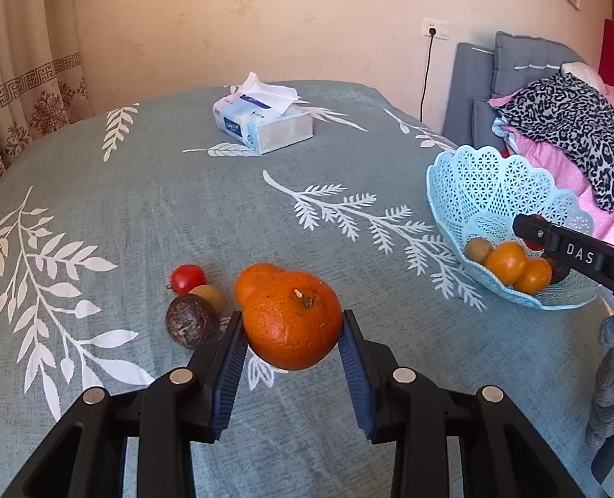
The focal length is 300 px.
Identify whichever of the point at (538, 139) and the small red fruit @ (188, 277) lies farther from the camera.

the point at (538, 139)

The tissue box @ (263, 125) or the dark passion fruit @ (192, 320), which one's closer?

the dark passion fruit

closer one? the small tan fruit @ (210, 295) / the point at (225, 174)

the small tan fruit @ (210, 295)

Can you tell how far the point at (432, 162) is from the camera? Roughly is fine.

38 centimetres

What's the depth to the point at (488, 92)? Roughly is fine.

124 centimetres

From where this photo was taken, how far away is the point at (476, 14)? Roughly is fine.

104 centimetres

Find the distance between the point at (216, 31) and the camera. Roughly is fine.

84 centimetres

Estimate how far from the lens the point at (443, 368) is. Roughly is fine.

19 centimetres

